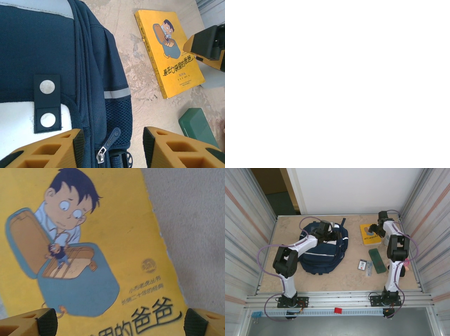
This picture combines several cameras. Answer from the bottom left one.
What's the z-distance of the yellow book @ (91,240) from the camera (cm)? about 11.5 centimetres
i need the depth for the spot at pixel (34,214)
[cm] about 12.6 centimetres
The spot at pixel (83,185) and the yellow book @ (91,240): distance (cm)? about 3.7 centimetres
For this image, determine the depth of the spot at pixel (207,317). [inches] about 3.0 inches
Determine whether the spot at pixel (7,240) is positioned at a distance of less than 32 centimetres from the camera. yes
